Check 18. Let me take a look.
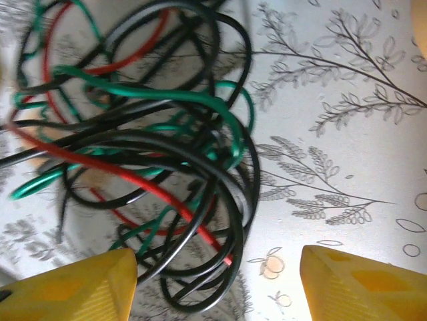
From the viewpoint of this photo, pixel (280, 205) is 13 cm away.
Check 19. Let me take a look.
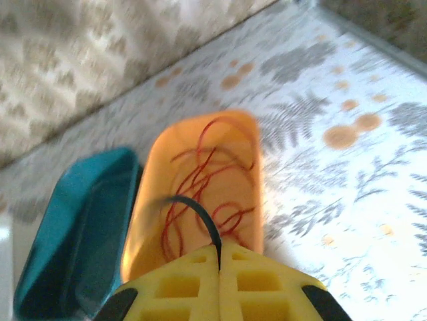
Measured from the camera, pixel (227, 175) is 38 cm away.
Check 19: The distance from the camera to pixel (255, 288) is 7 cm.
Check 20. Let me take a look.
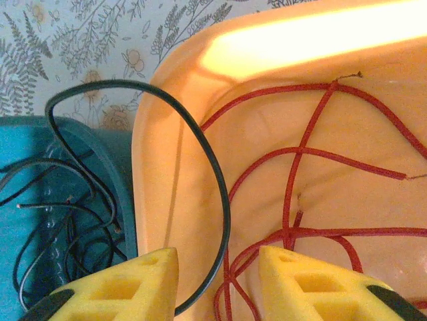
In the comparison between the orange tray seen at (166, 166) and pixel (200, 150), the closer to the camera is the orange tray seen at (166, 166).
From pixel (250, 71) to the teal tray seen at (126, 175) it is 7 cm.
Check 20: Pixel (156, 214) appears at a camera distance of 12 cm.
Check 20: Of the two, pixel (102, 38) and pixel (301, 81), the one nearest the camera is pixel (301, 81).
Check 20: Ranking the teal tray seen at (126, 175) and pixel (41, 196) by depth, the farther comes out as pixel (41, 196).
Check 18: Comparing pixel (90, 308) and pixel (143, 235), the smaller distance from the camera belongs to pixel (90, 308).
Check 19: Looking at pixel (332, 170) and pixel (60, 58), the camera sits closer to pixel (332, 170).
